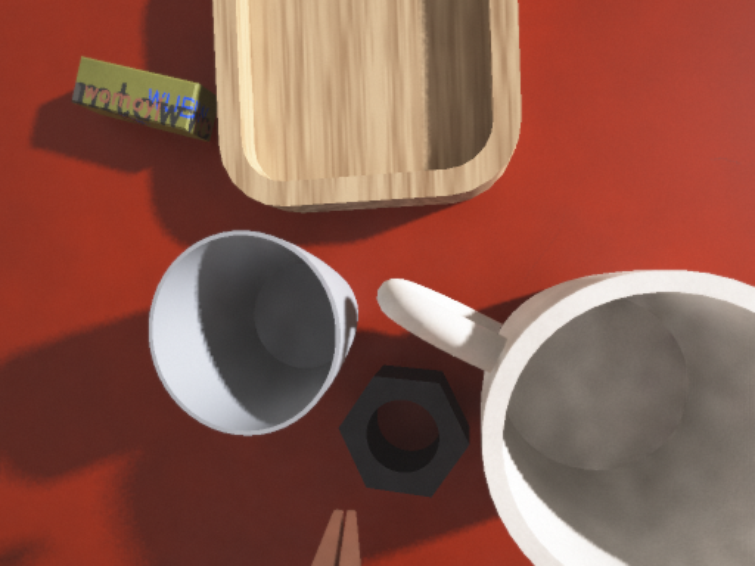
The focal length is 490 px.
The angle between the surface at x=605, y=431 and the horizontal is 0 deg.
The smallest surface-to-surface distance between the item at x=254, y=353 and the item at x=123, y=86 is 56 millimetres.
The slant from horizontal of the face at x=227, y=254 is 83 deg.
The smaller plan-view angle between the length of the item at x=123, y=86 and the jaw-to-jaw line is 15 deg.
